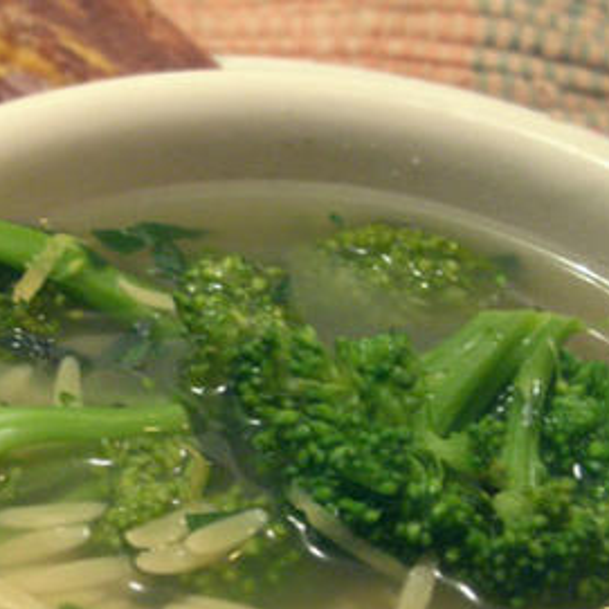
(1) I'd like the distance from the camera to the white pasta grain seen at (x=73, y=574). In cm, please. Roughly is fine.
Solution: 15 cm
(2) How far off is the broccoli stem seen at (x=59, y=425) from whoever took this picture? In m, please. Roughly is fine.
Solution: 0.16 m
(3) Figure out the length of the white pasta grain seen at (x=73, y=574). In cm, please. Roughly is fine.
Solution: 1 cm
